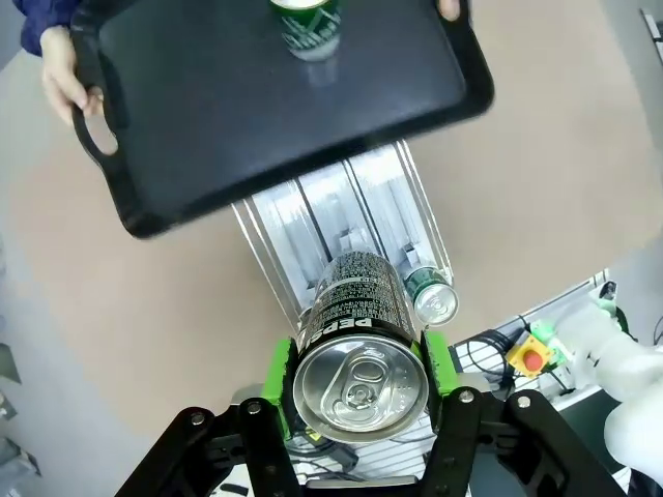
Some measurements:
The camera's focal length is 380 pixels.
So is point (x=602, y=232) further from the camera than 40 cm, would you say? yes
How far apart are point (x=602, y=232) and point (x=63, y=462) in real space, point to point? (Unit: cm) 349.8
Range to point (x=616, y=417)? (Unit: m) 0.422
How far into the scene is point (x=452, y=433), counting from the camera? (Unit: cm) 9.4
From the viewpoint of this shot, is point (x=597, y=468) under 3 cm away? no
